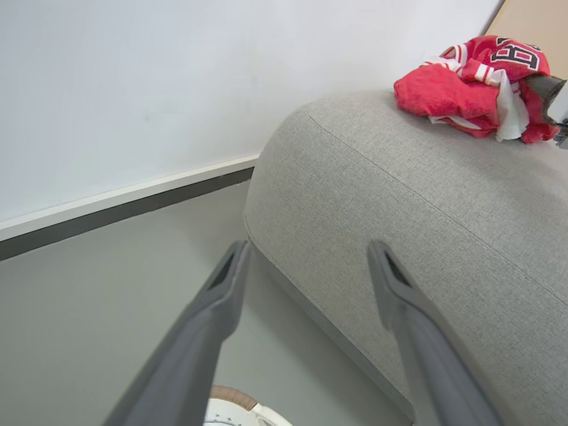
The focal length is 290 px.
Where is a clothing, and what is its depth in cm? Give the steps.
Pixel: (465, 89)
Endpoints: (473, 134), (483, 36)
Span in pixels = sqrt((483 - 473)^2 + (134 - 36)^2) = 99 px
Real span: about 12.4 cm
Distance = focal length * real span / span in pixels = 290 * 12.4 / 99 = 36.3 cm
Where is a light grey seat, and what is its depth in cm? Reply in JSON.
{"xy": [507, 219], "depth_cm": 29.2}
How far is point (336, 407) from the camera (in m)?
0.437
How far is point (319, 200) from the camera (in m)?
0.356
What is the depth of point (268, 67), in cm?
58.7
